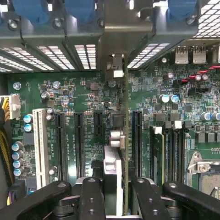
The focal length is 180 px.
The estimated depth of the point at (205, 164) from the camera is 202 millimetres.
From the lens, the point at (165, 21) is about 84 millimetres away.
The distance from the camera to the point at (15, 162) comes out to 183 millimetres.
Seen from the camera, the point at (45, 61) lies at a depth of 133 millimetres.
